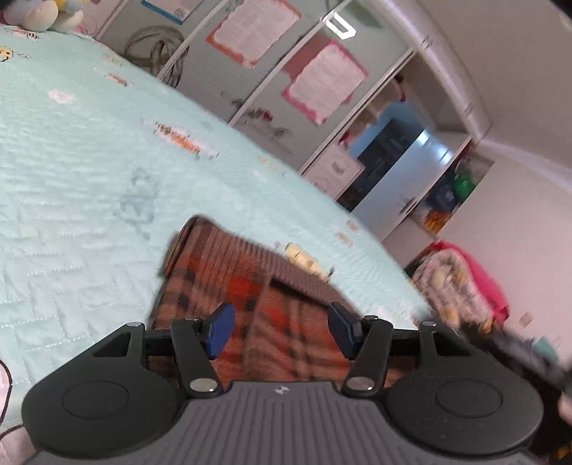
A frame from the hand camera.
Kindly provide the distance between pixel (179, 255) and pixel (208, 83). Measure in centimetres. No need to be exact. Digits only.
189
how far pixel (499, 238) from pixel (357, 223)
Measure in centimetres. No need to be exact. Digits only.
153
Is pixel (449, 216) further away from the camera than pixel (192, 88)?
Yes
